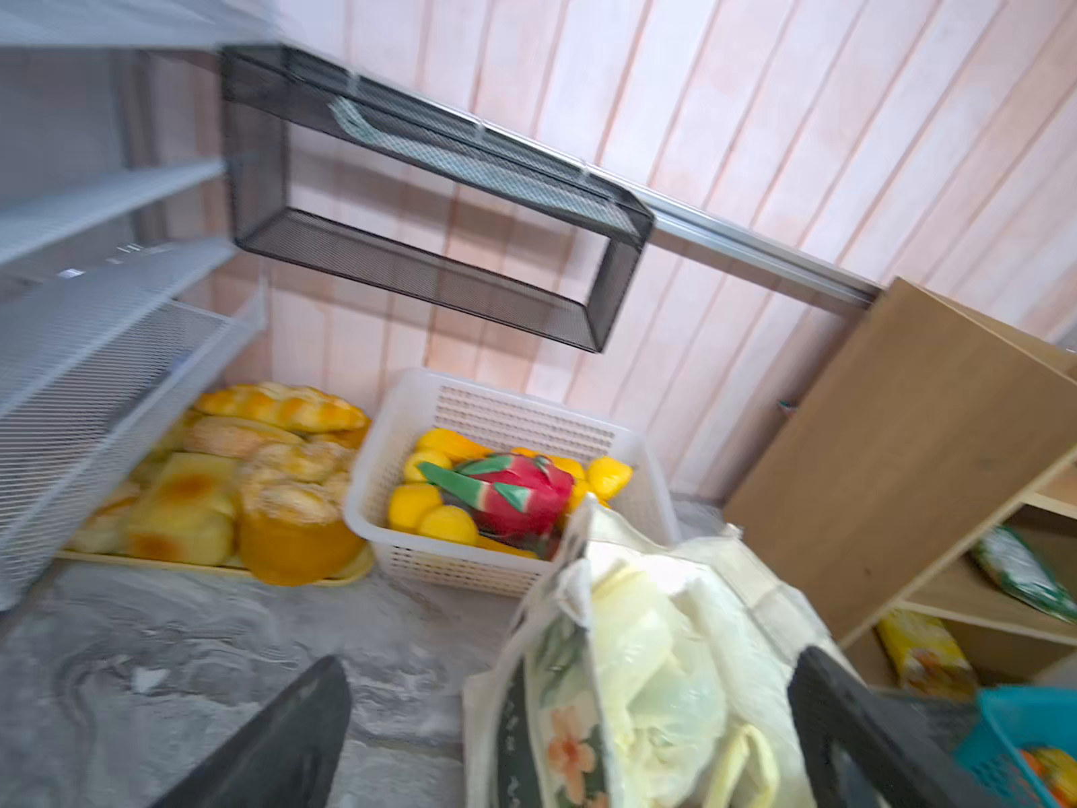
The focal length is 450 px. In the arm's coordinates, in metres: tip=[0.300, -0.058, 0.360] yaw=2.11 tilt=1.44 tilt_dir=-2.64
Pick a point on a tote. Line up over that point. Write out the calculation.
Tote: pixel (564, 741)
Where the gripper would land: below the image
Gap right in the image ≈ 0.054 m
Gap up in the image ≈ 0.059 m
Image right, in the arm's axes = (cos(yaw), sin(yaw)) = (cos(2.11), sin(2.11)) = (-0.513, 0.858)
Image up, in the arm's axes = (-sin(yaw), cos(yaw)) = (-0.858, -0.513)
Move = gap right * image right + gap up * image up = 0.054 * (-0.513, 0.858) + 0.059 * (-0.858, -0.513) = (-0.078, 0.016) m
Target = tip + move = (0.300, -0.058) + (-0.078, 0.016) = (0.222, -0.042) m
Length of the move = sqrt((-0.078)^2 + 0.016^2) = 0.080 m
Lined up already (within 0.02 m)? 0.080 >= 0.02, so no
